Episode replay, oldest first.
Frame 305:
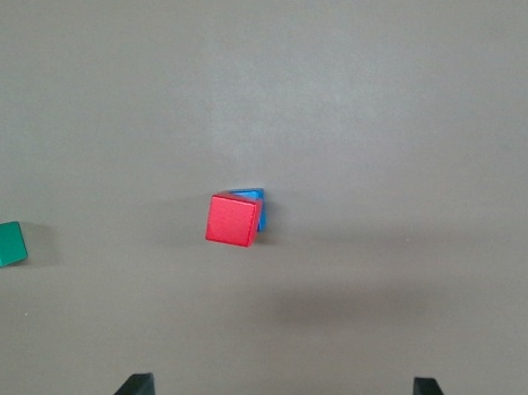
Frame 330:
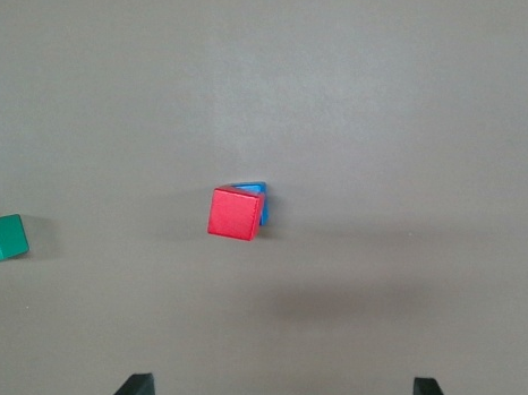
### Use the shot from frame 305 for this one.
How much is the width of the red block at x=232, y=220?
Roughly 5.3cm.

